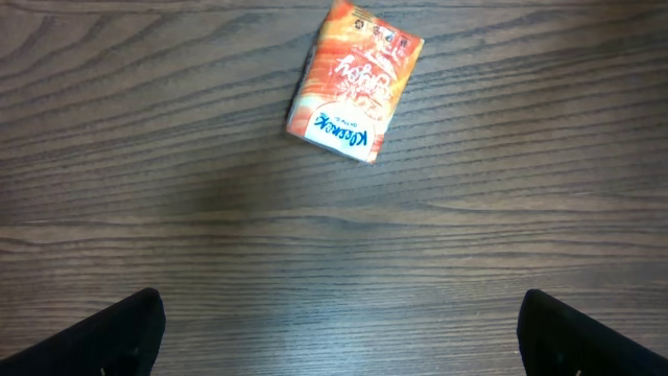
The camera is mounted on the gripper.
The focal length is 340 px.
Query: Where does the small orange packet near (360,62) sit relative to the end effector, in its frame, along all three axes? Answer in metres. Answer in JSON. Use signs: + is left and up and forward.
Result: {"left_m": -0.014, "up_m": 0.054, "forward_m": 0.119}
